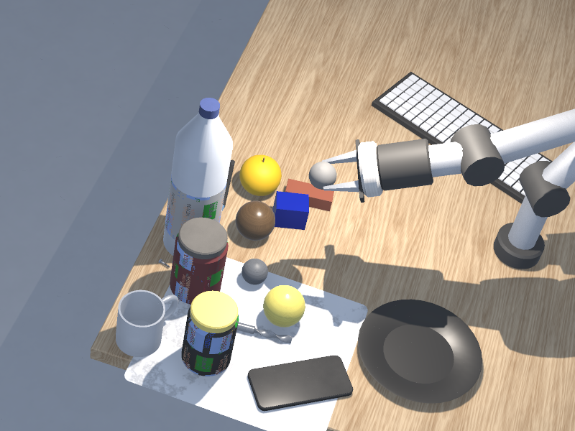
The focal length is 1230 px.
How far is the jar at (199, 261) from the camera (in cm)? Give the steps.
Real span ≈ 8.0 cm
Opposite edges: (173, 257), (224, 265)
Span in the image = √((224 - 173)² + (265 - 257)²) = 52 px
Distance from the camera = focal length × real span / span in the image = 1230 × 8.0 / 52 = 189.2 cm
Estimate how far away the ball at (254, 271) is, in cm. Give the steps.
Real span ≈ 4.0 cm
Opposite edges: (254, 258), (254, 284)
Span in the image = 284 - 258 = 26 px
Distance from the camera = focal length × real span / span in the image = 1230 × 4.0 / 26 = 189.2 cm
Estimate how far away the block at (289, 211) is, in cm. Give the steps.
Real span ≈ 6.1 cm
Opposite edges: (288, 228), (292, 192)
Span in the image = √((292 - 288)² + (228 - 192)²) = 36 px
Distance from the camera = focal length × real span / span in the image = 1230 × 6.1 / 36 = 208.4 cm
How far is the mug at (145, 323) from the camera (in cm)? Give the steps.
Real span ≈ 9.9 cm
Opposite edges: (140, 356), (150, 292)
Span in the image = √((150 - 140)² + (356 - 292)²) = 65 px
Distance from the camera = focal length × real span / span in the image = 1230 × 9.9 / 65 = 187.3 cm
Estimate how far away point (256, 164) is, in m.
2.10
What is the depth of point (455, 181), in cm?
224.4
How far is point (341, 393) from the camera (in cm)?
188.2
